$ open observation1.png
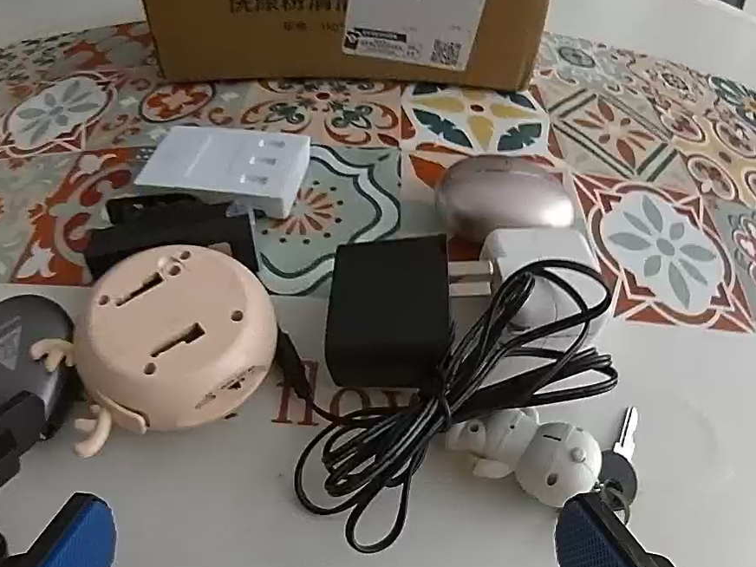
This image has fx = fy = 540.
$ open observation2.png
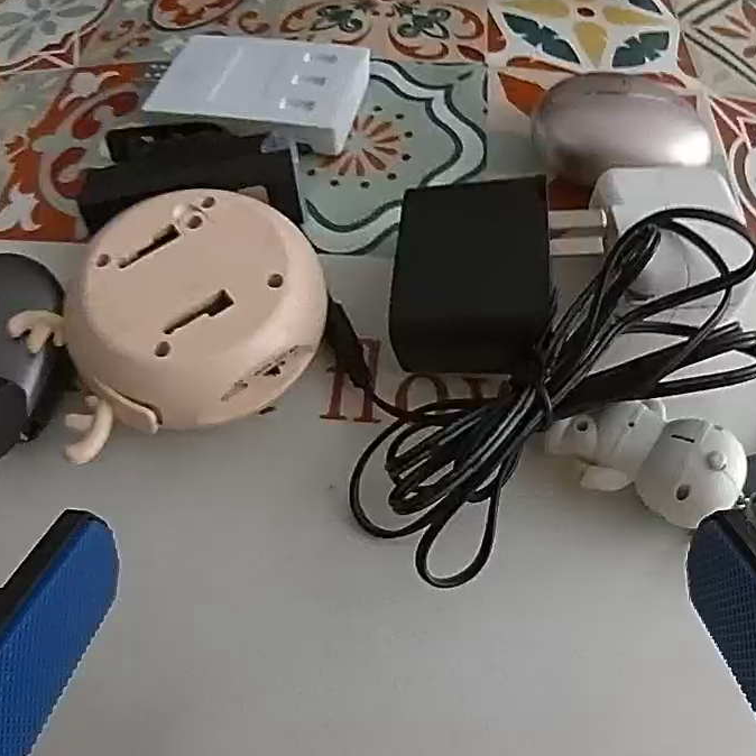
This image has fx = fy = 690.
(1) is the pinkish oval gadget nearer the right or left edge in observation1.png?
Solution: left
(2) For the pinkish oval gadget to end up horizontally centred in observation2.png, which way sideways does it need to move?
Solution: right
